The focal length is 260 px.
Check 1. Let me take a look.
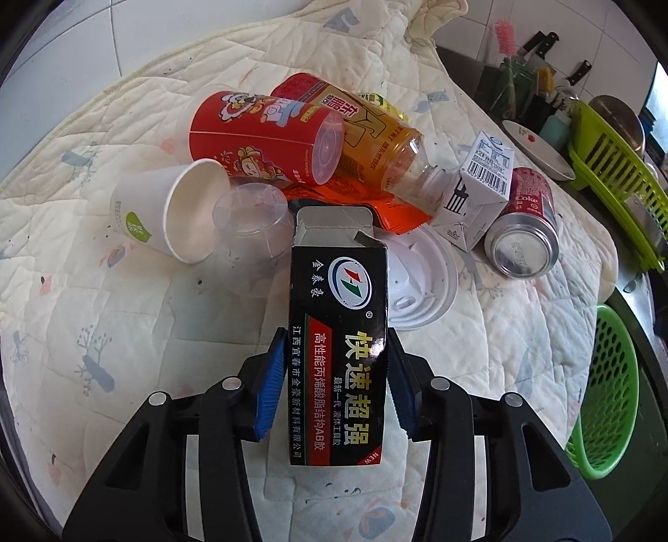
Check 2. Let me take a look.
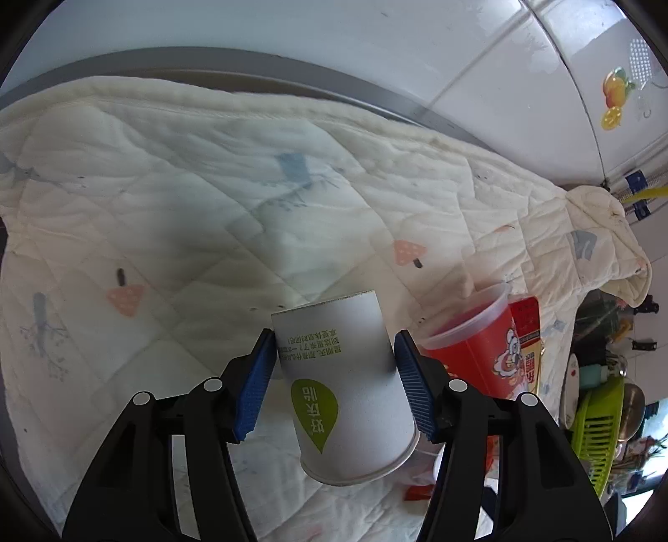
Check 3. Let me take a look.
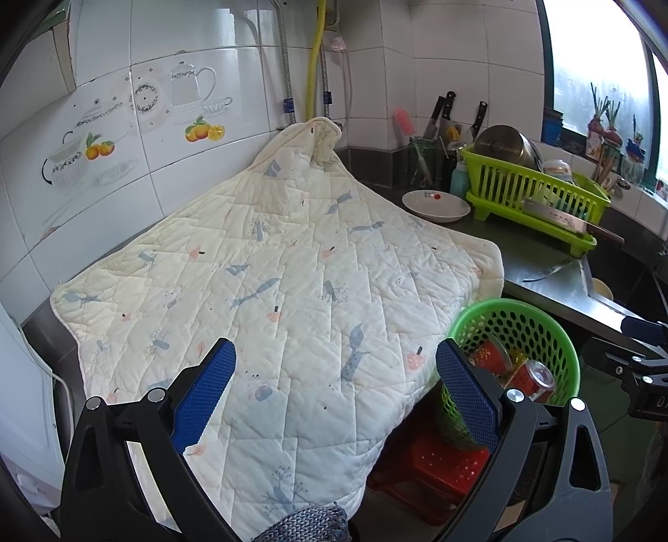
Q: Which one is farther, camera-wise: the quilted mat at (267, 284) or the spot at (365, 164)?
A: The spot at (365, 164) is more distant.
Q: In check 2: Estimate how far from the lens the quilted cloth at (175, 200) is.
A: 4.9 inches or so.
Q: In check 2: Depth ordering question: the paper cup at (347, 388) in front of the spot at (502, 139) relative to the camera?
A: Yes
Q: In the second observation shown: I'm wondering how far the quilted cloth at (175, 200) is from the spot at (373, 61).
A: The distance is about 5.3 inches.
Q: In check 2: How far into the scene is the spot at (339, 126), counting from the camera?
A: Approximately 3.9 inches.
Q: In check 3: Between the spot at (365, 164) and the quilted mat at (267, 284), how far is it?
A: It's about 23.0 inches.
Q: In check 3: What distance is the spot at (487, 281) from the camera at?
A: The depth is 16.8 inches.
